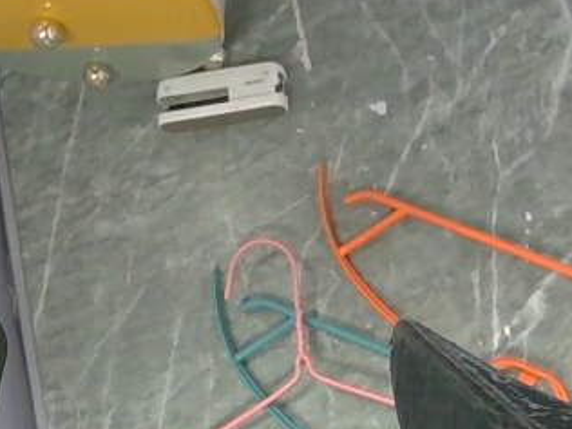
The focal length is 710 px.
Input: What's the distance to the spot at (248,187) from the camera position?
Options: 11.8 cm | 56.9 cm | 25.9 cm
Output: 56.9 cm
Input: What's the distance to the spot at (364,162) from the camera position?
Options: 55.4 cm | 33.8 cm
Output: 55.4 cm
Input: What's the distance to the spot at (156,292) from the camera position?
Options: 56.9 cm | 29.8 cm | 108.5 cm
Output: 56.9 cm
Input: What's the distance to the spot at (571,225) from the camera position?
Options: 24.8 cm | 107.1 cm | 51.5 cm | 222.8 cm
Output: 51.5 cm
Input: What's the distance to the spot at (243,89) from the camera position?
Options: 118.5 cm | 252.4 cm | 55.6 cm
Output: 55.6 cm
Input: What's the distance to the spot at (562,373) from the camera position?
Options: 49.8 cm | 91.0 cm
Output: 49.8 cm
